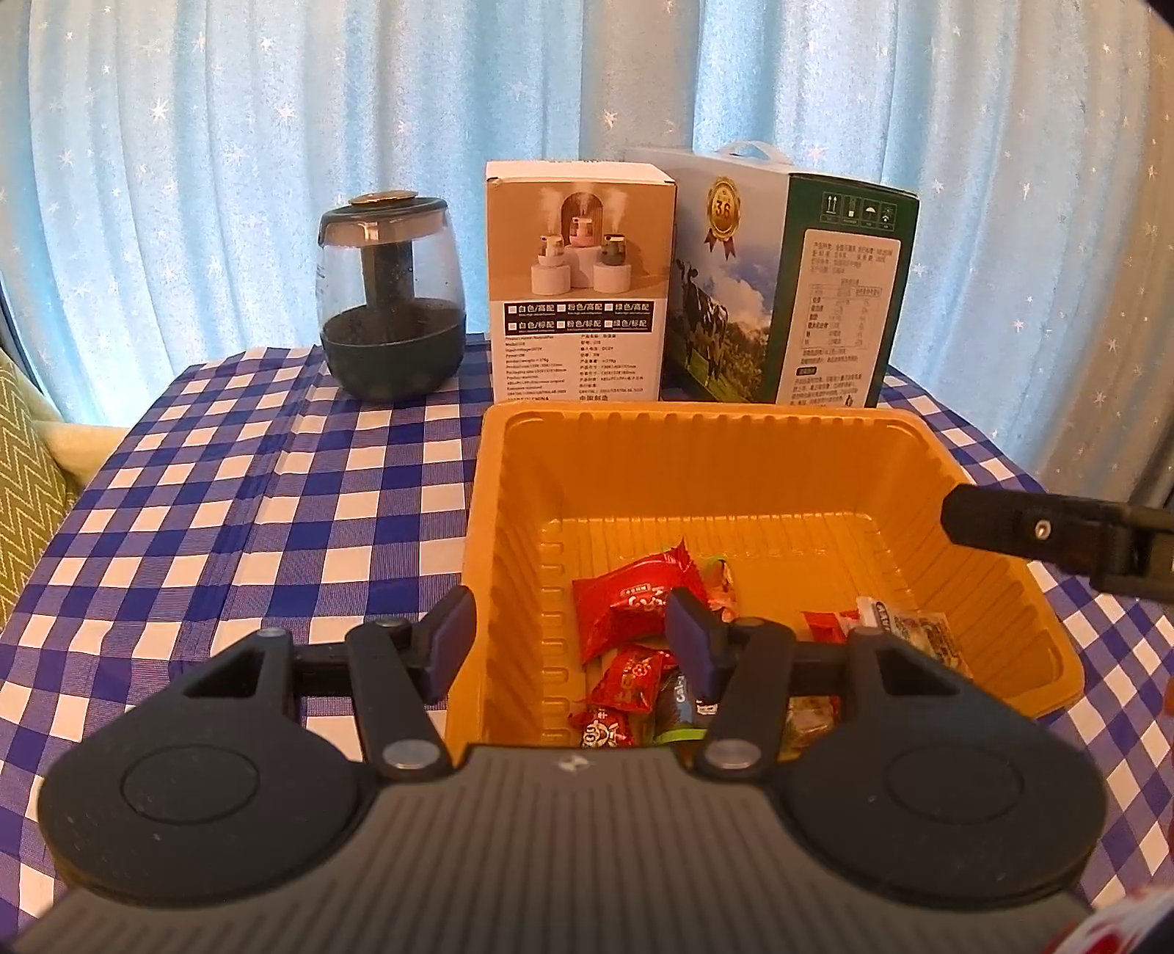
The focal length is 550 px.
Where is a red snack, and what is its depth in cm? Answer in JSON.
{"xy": [621, 604], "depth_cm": 23.1}
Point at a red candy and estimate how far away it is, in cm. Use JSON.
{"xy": [605, 726], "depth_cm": 19.5}
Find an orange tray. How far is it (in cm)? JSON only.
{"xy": [821, 508], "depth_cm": 32.1}
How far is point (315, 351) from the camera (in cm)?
52.3
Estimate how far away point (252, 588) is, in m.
0.261
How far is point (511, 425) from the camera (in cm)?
28.4
